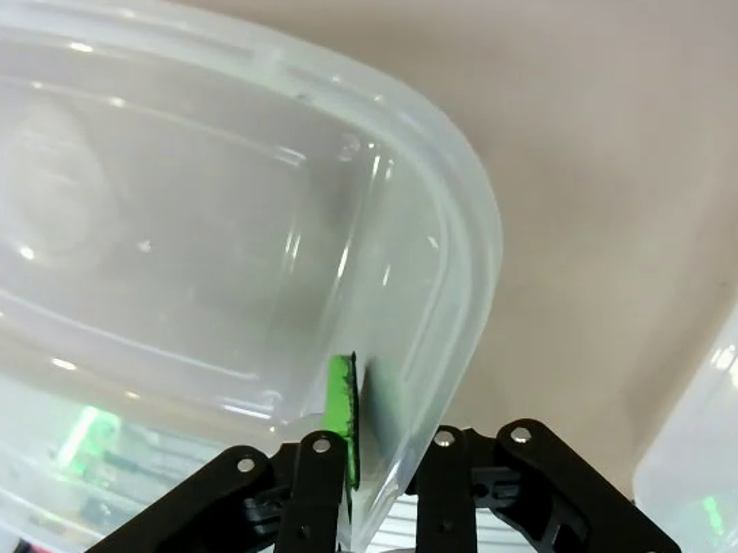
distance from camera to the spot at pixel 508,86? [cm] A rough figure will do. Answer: 16
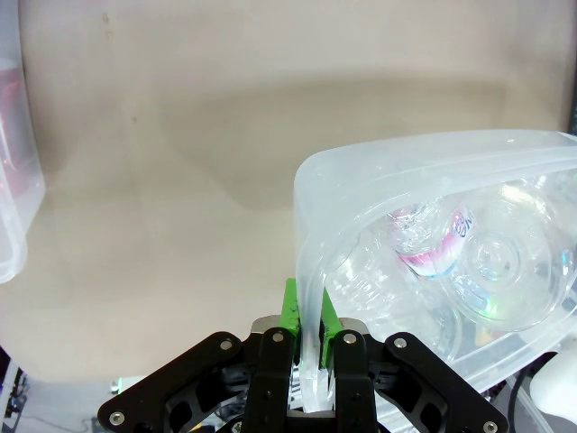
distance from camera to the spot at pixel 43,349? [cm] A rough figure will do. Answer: 34
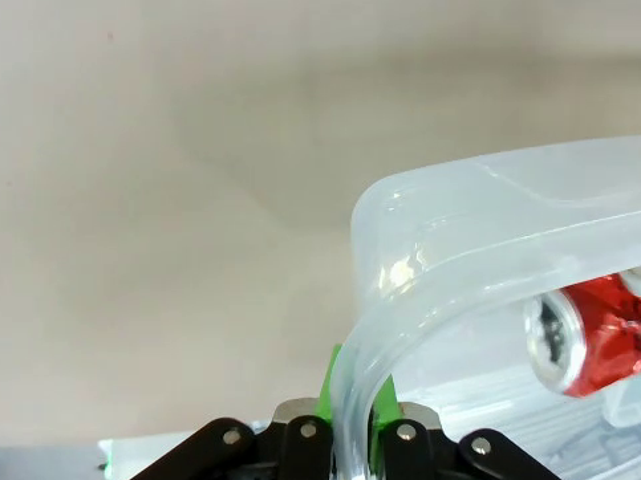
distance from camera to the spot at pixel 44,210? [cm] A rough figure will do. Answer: 28
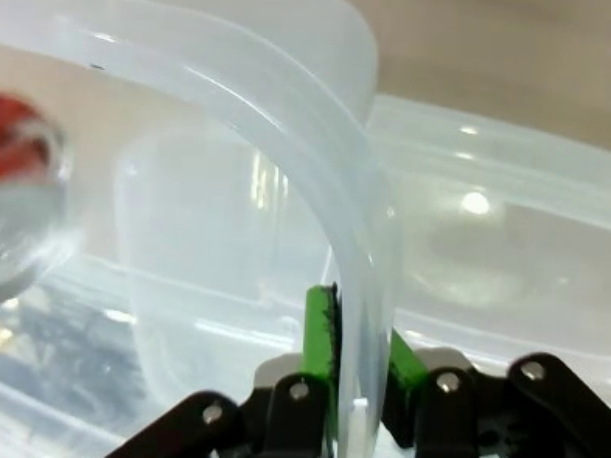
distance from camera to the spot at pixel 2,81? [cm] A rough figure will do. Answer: 33
